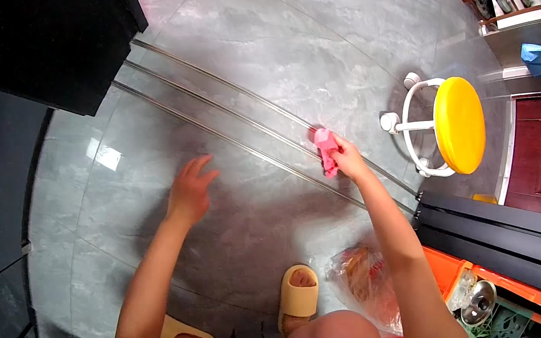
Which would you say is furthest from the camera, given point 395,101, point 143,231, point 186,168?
point 395,101

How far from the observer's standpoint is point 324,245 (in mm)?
603

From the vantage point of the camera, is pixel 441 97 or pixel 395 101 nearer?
pixel 441 97

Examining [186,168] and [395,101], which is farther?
[395,101]

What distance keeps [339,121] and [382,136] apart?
149 mm

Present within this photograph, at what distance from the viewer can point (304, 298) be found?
535mm

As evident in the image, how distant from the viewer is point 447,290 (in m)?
0.406

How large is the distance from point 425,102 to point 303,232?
1.975 feet

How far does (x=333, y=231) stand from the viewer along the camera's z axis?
1.989 ft

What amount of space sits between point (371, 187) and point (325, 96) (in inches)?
10.52

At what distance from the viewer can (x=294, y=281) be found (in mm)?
557

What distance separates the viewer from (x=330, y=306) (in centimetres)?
62.5

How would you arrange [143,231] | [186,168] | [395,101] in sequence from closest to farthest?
[186,168] < [143,231] < [395,101]

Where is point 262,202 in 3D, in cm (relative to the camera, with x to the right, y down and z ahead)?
(-1.8, 8.1, 55.8)

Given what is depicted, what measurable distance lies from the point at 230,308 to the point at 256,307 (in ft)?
0.231

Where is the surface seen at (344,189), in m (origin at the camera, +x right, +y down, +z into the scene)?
(0.196, 0.055, 0.600)

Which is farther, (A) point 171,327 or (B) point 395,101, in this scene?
(B) point 395,101

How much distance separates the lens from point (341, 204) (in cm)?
60.4

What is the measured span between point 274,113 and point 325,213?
290mm

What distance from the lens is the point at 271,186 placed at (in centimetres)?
56.1

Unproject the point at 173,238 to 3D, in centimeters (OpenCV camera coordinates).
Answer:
(-16.0, 11.2, 34.9)

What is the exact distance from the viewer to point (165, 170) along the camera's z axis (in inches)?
19.54

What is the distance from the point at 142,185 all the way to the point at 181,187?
6.75 inches
